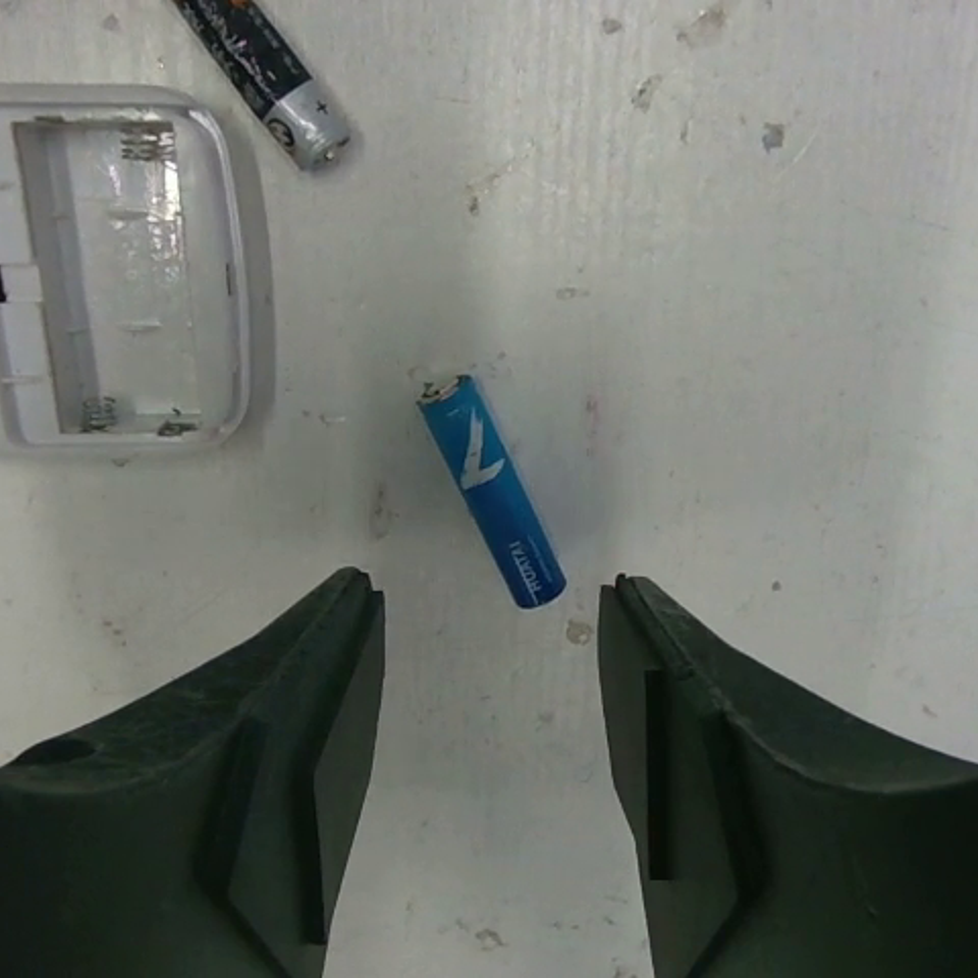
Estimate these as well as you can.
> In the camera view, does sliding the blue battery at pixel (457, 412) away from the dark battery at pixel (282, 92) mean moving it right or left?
right
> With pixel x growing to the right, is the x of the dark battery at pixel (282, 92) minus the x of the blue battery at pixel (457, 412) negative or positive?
negative
